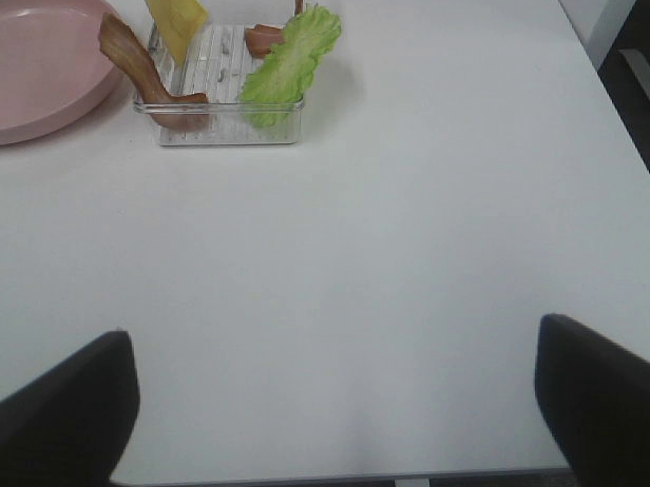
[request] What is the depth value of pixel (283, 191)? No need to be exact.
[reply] That's 42 cm.
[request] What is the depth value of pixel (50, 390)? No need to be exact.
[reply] That's 9 cm.
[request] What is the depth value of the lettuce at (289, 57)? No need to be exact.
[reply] That's 44 cm.
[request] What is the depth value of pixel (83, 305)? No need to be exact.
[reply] That's 36 cm.
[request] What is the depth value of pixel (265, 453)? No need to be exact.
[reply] That's 31 cm.
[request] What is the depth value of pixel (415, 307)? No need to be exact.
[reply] That's 36 cm.
